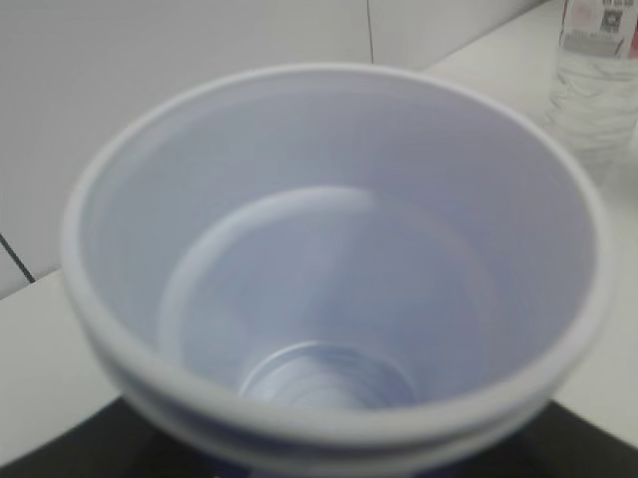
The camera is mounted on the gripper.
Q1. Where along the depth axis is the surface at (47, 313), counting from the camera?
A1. ~0.379 meters

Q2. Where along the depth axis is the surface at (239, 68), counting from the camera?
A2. ~0.444 meters

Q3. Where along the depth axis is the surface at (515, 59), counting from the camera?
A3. ~0.594 meters

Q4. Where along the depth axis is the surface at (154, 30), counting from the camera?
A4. ~0.383 meters

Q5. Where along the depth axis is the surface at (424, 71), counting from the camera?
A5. ~0.608 meters

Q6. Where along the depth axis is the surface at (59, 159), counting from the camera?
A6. ~0.381 meters

